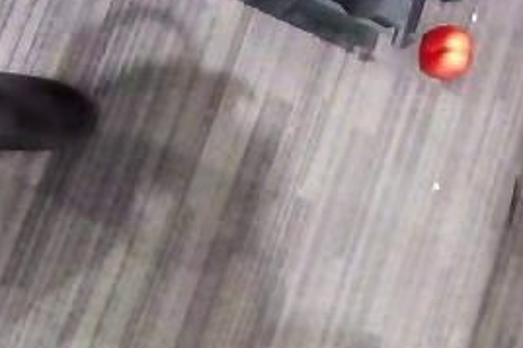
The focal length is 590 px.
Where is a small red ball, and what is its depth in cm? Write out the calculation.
Location: (445, 53)
Edge pixels: (446, 24), (446, 79)
Apparent span = 79 - 24 = 55 px
Real span ≈ 6.0 cm
Distance = focal length * real span / apparent span = 590 * 6.0 / 55 = 64.4 cm
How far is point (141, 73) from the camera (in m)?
0.585
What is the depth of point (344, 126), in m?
0.664
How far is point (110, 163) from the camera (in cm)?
57.5
